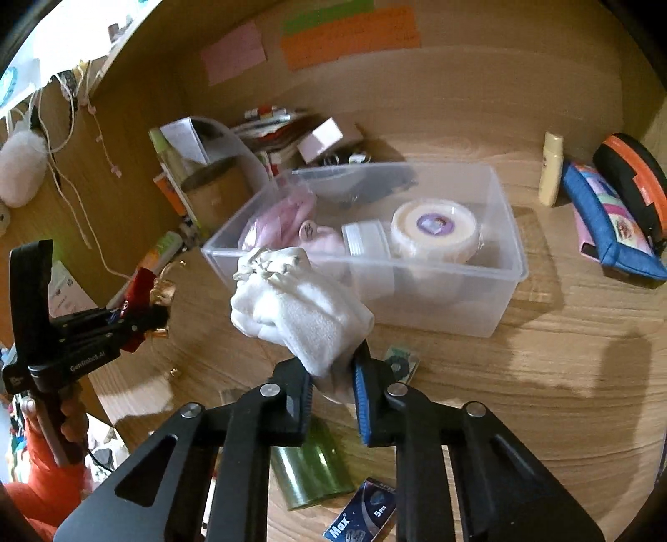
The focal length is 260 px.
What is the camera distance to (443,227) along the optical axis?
0.170 m

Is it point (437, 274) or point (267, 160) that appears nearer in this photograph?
point (437, 274)

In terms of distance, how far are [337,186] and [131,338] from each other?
0.274 meters

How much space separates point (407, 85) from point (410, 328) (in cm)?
31.3

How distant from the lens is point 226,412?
0.233 ft

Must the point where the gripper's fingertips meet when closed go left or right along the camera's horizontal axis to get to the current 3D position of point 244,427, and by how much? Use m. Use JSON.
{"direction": "left", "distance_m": 0.024}

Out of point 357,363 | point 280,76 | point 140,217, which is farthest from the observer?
point 140,217

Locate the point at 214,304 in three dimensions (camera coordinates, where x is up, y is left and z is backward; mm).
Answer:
(-31, 133, -278)

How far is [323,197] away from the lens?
1.037ft

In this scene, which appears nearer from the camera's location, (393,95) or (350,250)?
(350,250)

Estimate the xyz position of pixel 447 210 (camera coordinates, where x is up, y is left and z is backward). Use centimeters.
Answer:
(5.2, -9.3, -18.1)

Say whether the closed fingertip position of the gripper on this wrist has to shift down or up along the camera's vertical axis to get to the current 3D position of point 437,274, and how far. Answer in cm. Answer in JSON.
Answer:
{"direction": "up", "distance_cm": 3.8}

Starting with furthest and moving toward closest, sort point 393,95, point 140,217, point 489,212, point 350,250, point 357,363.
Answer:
point 140,217
point 393,95
point 489,212
point 350,250
point 357,363

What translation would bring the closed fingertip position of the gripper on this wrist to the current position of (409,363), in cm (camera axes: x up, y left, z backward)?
(-2.2, -5.3, -3.3)

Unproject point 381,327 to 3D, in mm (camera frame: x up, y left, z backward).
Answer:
(-40, -42, -201)

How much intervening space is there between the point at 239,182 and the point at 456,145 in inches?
12.29

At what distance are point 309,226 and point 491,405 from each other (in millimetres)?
207

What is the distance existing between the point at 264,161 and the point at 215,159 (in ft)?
0.309

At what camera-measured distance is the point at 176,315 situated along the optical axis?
282mm

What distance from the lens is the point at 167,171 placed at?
0.316 m

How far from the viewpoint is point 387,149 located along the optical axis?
1.158 feet

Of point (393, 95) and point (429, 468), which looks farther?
point (393, 95)

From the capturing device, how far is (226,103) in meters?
0.380

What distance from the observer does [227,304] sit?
10.74 inches

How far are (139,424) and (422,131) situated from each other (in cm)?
50.3

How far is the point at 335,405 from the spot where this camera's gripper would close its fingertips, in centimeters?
6.4

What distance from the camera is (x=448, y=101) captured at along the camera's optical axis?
26.0 cm
